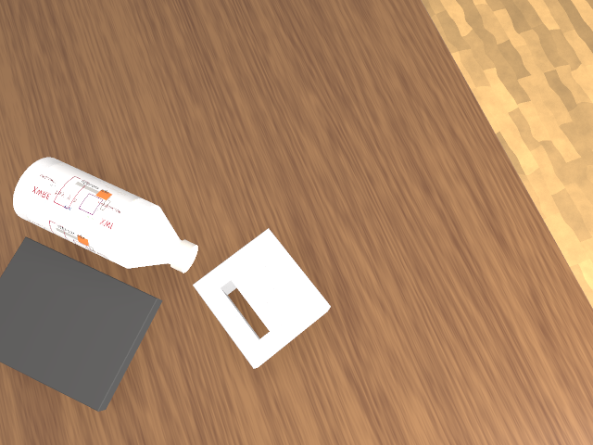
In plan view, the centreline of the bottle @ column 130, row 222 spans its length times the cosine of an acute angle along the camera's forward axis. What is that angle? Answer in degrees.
66
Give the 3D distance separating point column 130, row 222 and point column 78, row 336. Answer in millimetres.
125
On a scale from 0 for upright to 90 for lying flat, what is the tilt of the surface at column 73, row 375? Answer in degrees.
90
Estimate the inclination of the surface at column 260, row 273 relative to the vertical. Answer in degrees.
90
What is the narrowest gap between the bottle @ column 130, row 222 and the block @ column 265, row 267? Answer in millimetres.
19
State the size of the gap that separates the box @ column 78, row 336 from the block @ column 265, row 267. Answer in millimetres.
41
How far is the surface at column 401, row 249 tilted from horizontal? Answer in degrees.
0
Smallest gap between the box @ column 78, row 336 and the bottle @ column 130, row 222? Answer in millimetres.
16
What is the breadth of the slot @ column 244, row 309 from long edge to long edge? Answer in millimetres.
12
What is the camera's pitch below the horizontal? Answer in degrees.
74
